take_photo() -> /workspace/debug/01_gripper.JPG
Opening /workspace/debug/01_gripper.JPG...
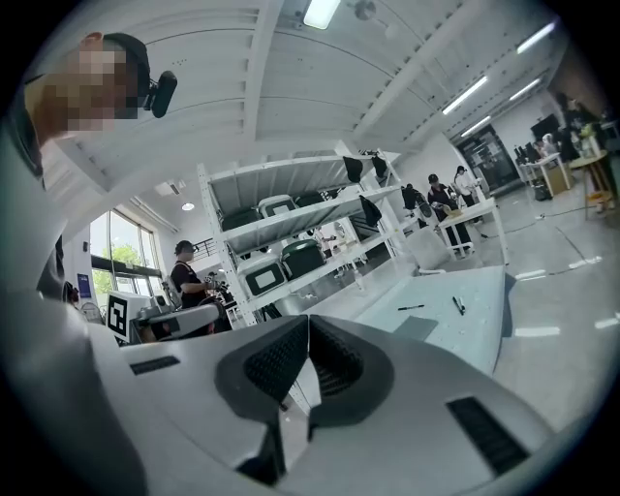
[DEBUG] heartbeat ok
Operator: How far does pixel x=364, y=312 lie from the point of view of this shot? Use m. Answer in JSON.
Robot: {"value_m": 0.81}
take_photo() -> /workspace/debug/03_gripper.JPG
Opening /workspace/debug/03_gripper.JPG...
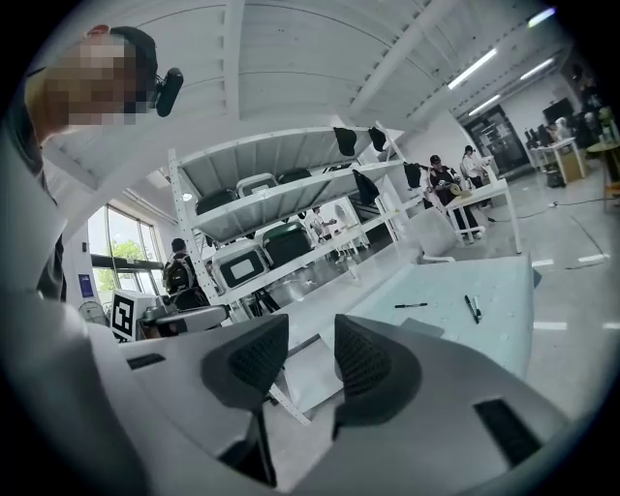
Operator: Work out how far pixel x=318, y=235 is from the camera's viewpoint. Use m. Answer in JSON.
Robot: {"value_m": 4.51}
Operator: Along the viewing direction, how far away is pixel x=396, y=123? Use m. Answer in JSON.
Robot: {"value_m": 2.55}
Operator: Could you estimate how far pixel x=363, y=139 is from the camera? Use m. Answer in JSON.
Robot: {"value_m": 1.34}
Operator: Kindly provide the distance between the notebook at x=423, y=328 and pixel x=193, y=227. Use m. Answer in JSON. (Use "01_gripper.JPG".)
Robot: {"value_m": 6.00}
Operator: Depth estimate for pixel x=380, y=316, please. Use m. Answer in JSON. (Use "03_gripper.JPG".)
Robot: {"value_m": 0.57}
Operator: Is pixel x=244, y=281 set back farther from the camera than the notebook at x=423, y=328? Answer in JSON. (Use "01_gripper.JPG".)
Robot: {"value": true}
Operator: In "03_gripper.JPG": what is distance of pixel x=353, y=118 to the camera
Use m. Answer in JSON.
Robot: {"value_m": 2.12}
